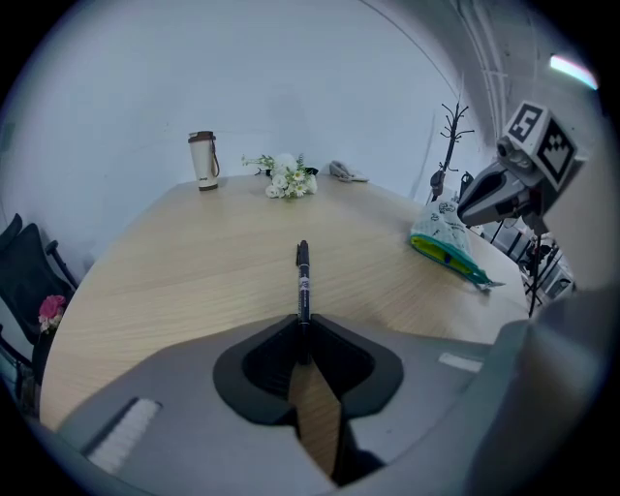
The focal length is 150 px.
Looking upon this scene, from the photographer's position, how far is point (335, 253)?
0.637ft

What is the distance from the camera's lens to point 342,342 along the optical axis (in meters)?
0.070

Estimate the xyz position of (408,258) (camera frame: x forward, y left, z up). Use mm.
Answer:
(198, -155, -18)

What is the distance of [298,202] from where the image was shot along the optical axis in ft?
1.148

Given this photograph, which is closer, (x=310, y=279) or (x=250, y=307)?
(x=250, y=307)

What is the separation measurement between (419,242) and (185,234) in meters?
0.398

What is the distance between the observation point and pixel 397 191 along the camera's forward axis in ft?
4.162

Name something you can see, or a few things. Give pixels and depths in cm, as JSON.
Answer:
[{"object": "tumbler", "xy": [202, 160], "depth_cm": 35.5}, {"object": "pen", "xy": [302, 276], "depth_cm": 14.1}]

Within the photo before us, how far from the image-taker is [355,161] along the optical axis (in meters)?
0.899

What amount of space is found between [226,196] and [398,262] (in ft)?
1.433

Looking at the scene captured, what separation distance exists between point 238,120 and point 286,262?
74.8 centimetres

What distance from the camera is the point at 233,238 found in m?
0.202

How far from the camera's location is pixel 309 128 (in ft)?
2.186

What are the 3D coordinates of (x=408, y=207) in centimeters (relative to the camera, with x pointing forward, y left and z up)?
(44.6, -35.4, 13.8)

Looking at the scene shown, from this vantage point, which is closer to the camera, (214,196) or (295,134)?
(214,196)

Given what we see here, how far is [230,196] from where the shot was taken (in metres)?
0.371

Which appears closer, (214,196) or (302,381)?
(302,381)

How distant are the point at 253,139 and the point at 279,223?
0.621 m
